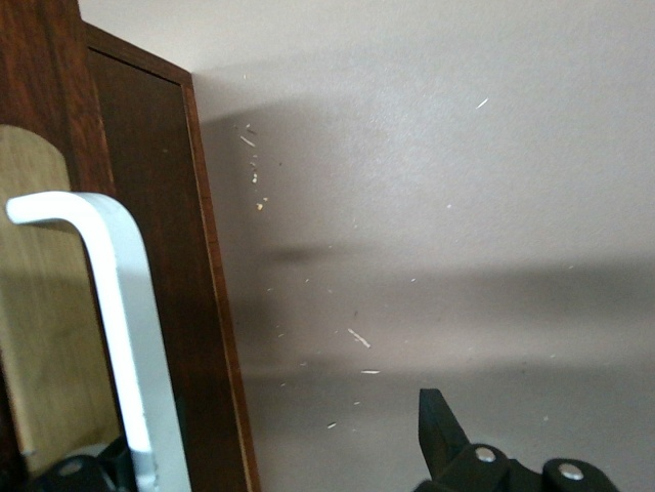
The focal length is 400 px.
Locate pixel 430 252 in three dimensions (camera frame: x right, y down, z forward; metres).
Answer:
(0.057, 0.001, 0.225)

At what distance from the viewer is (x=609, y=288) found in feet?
0.653

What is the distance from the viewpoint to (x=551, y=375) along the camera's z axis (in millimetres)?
214

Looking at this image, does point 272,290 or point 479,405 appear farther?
point 272,290

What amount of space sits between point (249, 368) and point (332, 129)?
169mm

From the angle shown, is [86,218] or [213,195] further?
[213,195]

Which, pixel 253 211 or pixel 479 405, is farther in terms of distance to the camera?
pixel 253 211

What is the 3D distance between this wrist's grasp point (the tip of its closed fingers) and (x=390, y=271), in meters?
0.097

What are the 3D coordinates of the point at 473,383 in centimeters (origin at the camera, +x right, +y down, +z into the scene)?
(8.2, 7.7, 22.8)

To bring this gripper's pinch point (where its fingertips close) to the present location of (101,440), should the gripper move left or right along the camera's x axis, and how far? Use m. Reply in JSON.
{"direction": "left", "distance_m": 0.065}

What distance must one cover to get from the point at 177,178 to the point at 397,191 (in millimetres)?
131

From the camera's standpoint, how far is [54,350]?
120 mm

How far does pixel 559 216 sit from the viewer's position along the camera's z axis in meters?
0.202

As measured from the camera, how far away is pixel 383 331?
241 mm

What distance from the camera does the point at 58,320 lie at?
0.123 m

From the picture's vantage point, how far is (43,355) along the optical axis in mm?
118

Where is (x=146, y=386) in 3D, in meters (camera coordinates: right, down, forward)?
(-0.052, 0.039, 0.112)

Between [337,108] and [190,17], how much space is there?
116mm

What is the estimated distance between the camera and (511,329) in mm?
217

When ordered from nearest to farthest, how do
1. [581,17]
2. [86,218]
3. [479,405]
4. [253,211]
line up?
[86,218], [581,17], [479,405], [253,211]

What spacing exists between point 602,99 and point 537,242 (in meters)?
0.074

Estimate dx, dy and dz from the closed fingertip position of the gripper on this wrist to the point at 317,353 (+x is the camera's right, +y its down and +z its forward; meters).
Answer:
(0.002, 0.004, 0.093)

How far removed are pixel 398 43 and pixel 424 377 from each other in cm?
19.1

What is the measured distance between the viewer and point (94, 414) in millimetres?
129

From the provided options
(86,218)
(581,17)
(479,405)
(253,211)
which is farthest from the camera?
(253,211)

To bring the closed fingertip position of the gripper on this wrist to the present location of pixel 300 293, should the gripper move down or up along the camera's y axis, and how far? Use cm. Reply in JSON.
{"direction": "up", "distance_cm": 3.5}

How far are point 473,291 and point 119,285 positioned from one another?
17.9 centimetres
